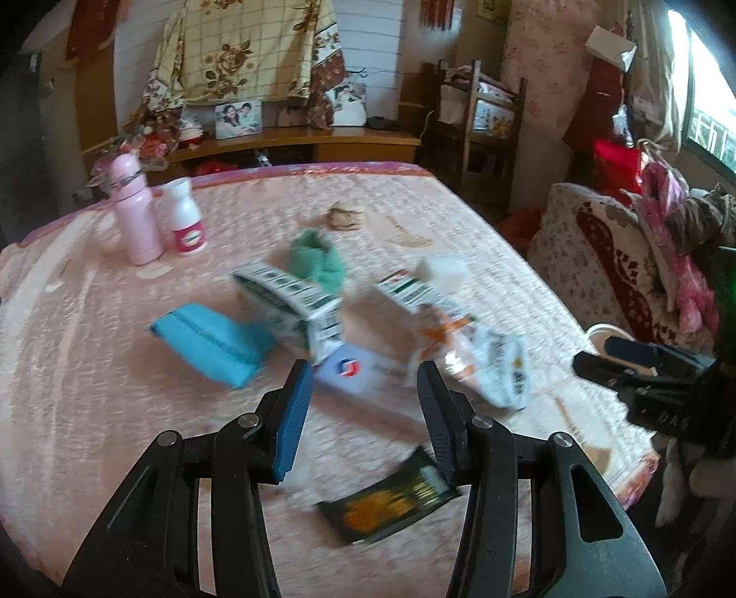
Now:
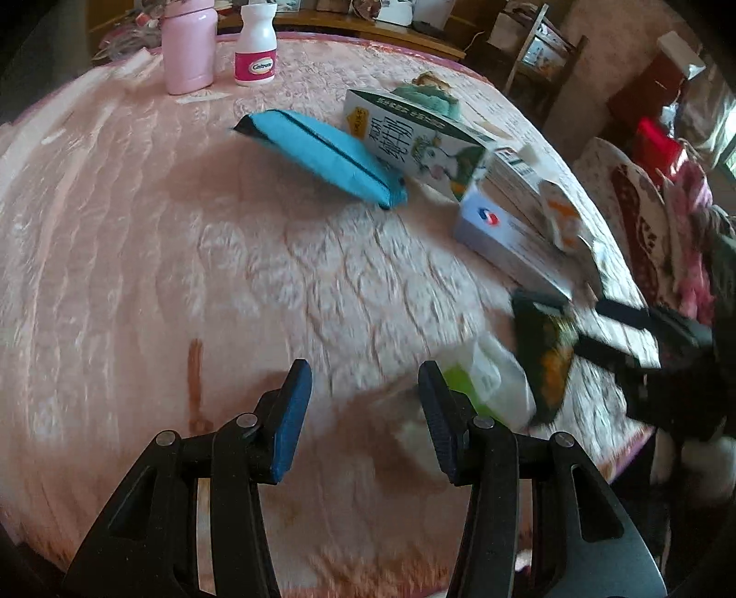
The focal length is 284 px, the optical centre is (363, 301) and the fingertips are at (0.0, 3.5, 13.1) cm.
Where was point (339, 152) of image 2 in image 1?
[216, 341]
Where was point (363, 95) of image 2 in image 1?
[237, 279]
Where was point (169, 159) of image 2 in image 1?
[129, 335]
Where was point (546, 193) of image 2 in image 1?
[419, 321]
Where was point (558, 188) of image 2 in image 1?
[434, 309]
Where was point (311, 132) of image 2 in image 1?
[196, 328]
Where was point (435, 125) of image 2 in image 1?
[278, 304]
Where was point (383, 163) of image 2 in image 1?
[258, 337]
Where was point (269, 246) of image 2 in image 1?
[186, 413]
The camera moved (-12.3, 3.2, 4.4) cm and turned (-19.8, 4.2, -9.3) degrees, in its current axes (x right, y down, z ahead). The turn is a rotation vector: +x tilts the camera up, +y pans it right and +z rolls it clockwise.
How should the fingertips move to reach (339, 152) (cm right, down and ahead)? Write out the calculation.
Match in image 1: (216, 341)
Lens distortion: too large to triangulate
Depth by eye ≈ 15.9 cm
Right of the camera ≈ -1.5 cm
Down from the camera ≈ -9.2 cm
From the fingertips = (right, down, depth) − fingertips = (-1.5, -9.2, 15.9) − (0.0, 3.5, 13.1) = (-1.5, -12.7, 2.8) cm
Between the fingers? no
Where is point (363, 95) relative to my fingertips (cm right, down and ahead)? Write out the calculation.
Match in image 1: (237, 279)
Lens distortion: too large to triangulate
Depth by eye ≈ 17.2 cm
Right of the camera ≈ 0.0 cm
Down from the camera ≈ -15.4 cm
From the fingertips = (right, down, depth) − fingertips = (0.0, -15.4, 17.2) − (0.0, 3.5, 13.1) = (0.0, -18.9, 4.1) cm
Between the fingers? no
